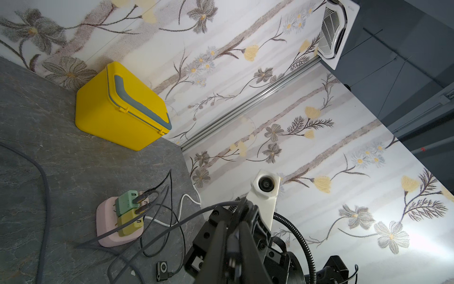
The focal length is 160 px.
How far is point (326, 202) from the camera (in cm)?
72.4
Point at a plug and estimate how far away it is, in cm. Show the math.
Pixel: (125, 204)
Endpoints: (122, 194), (130, 209)
Size in pixels = sqrt((130 - 122)^2 + (209 - 194)^2) = 17 px
Actual size: about 4.2 cm
Distance = focal length * actual size / size in pixels = 160 * 4.2 / 17 = 39.5 cm
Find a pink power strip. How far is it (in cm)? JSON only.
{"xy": [106, 215], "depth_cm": 35.2}
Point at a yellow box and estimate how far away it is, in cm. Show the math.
Pixel: (122, 113)
Endpoints: (101, 137), (145, 85)
Size in pixels = sqrt((145 - 101)^2 + (137 - 85)^2) = 68 px
Actual size: about 20.1 cm
Distance = focal length * actual size / size in pixels = 160 * 20.1 / 68 = 47.3 cm
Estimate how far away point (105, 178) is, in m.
0.422
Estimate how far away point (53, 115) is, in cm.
38.2
